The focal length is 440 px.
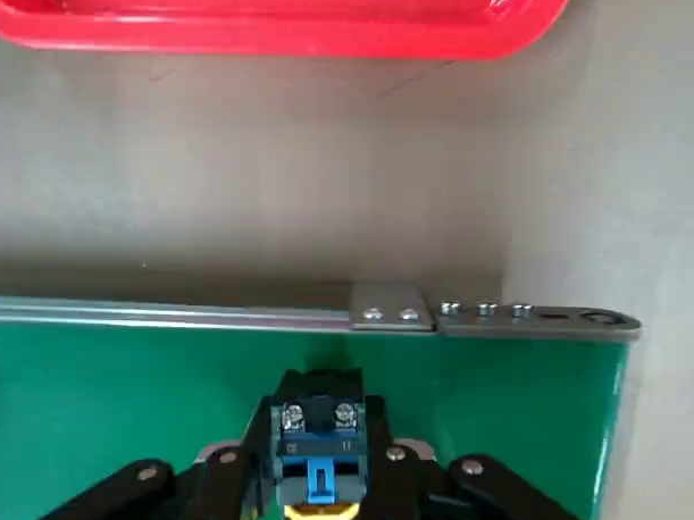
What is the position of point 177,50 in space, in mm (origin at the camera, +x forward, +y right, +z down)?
(190, -73, -91)

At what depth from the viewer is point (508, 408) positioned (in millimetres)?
177

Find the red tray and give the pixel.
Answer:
[269,16]

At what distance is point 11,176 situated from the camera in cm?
23.4

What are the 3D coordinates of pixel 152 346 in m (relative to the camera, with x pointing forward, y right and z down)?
(0.178, -0.079, 0.035)

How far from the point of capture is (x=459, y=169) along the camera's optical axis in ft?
0.732

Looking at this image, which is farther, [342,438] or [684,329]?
[684,329]

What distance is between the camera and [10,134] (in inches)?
9.02

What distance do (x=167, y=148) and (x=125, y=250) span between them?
6.1 centimetres

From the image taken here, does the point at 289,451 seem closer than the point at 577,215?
Yes

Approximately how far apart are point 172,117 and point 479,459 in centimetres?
20.8

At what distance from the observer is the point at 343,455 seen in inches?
5.14

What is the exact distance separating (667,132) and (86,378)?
291mm

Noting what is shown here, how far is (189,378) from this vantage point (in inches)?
7.09

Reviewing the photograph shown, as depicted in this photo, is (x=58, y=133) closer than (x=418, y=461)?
No

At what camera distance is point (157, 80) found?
22.0cm

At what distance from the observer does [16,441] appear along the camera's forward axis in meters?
0.189

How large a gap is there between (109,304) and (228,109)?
10.9 centimetres
